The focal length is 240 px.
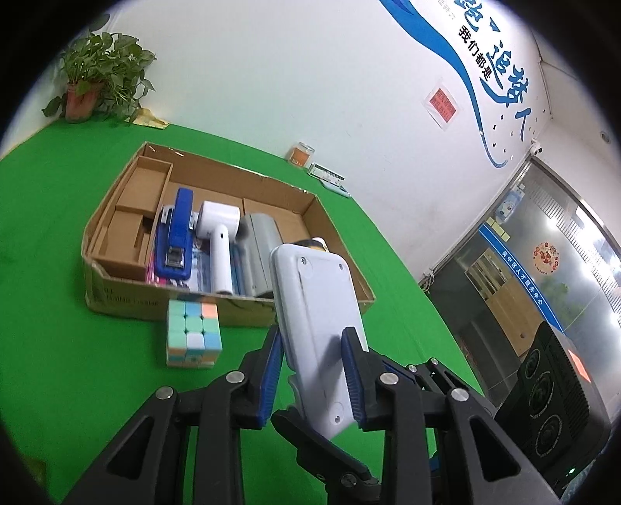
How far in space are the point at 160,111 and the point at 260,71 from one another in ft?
1.365

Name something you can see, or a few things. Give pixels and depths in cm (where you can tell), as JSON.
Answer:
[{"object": "green cloth table", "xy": [58, 330]}, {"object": "pastel puzzle cube", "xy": [193, 333], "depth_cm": 21.4}]

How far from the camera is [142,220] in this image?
28.5 centimetres

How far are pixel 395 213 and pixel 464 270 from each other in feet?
4.256

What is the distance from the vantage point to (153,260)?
25.2cm

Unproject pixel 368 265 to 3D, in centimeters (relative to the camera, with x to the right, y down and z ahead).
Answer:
(16.4, -0.7, 67.3)

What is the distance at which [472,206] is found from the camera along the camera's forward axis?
1.797m

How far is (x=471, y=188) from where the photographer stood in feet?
5.232

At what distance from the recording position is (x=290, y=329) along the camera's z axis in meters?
0.115

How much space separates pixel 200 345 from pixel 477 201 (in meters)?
2.372

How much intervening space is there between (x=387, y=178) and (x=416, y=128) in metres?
0.357

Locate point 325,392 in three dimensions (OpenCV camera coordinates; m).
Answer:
(0.007, 0.063, 0.110)

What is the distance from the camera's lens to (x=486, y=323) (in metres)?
1.896

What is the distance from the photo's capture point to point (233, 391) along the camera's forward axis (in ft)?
0.226

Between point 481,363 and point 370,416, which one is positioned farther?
point 481,363

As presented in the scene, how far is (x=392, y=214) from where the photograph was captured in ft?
5.042

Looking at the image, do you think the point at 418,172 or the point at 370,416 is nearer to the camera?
the point at 370,416

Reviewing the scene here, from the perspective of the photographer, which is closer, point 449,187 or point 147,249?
point 147,249
